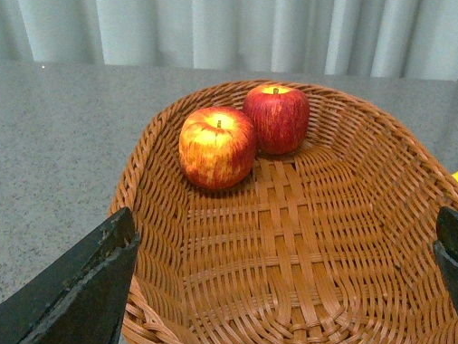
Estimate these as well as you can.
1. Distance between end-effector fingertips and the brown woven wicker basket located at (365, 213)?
0.229 m
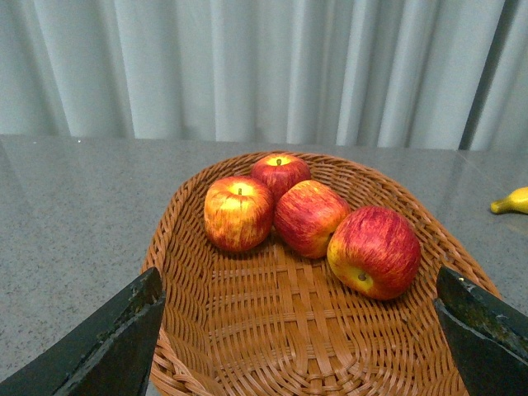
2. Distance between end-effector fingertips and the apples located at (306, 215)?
0.189 m
